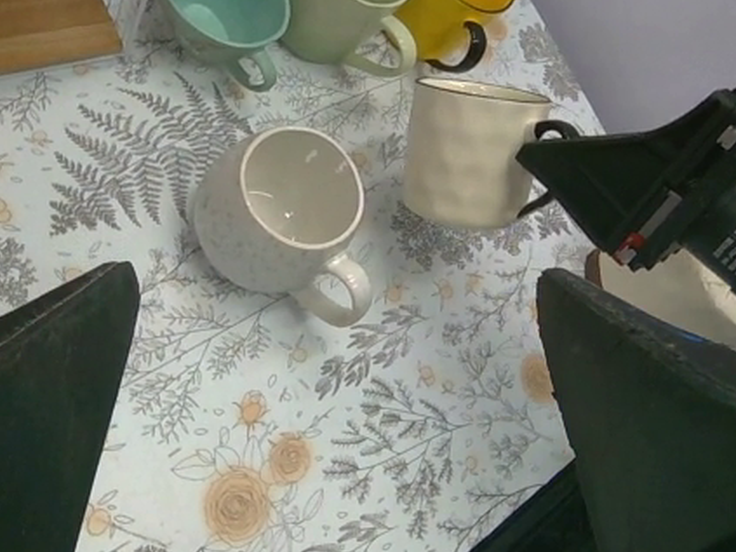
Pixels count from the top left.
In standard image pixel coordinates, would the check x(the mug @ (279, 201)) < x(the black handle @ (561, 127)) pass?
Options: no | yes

yes

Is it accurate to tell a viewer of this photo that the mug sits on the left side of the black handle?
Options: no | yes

yes

